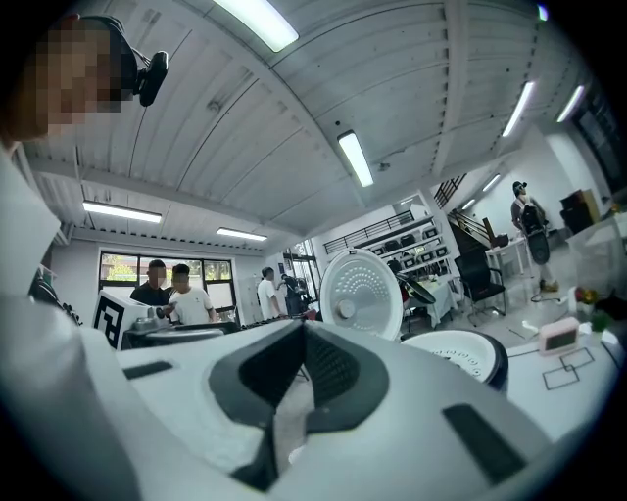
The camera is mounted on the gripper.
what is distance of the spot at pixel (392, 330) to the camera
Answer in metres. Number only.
0.327
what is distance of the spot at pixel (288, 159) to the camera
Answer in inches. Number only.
71.3
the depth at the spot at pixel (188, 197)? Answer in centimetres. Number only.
182.9
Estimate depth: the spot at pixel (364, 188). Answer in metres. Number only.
2.898
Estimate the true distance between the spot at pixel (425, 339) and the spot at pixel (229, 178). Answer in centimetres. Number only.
242.5
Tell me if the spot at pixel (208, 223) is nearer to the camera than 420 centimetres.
Yep
